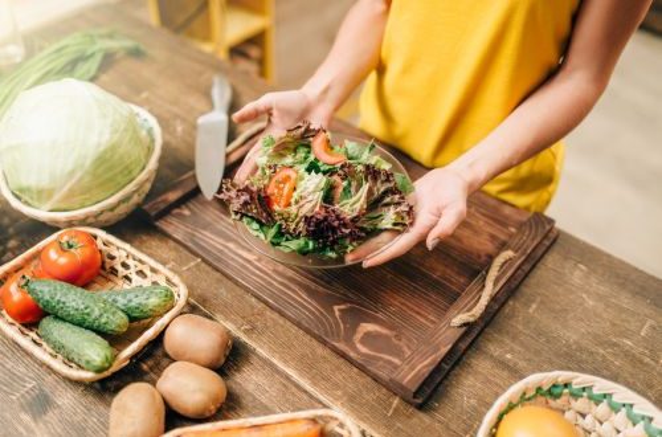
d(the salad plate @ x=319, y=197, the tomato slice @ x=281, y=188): 0.046 metres
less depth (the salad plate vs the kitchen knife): The salad plate
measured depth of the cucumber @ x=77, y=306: 0.837 metres
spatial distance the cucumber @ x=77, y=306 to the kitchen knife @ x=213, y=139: 0.320 metres
